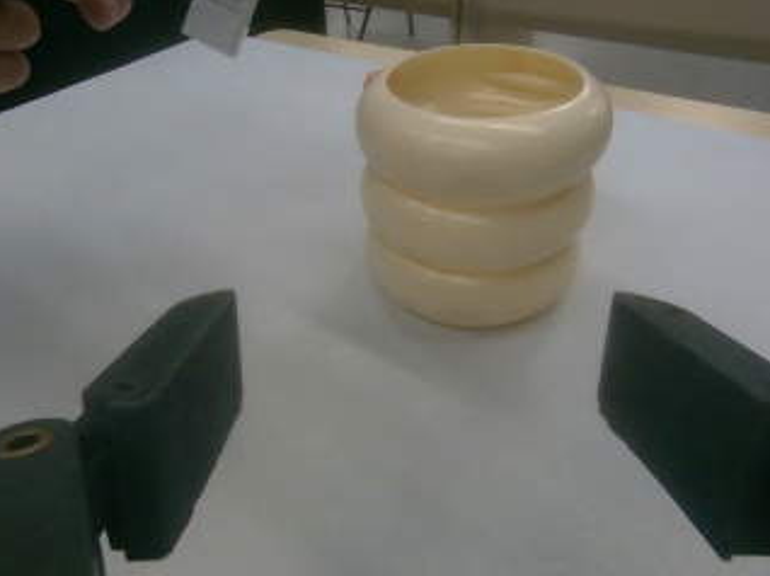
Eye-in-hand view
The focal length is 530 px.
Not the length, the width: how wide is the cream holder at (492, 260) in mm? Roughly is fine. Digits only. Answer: 93
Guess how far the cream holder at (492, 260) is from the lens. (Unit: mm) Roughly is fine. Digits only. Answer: 210
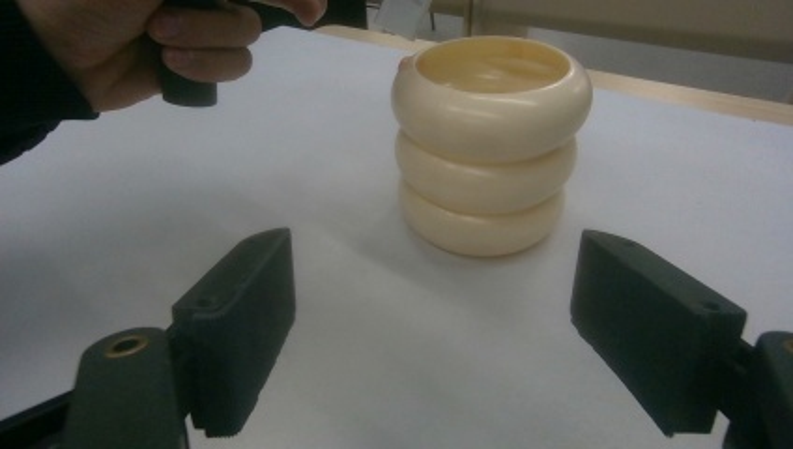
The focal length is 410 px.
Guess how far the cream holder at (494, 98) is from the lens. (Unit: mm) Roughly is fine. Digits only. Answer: 182
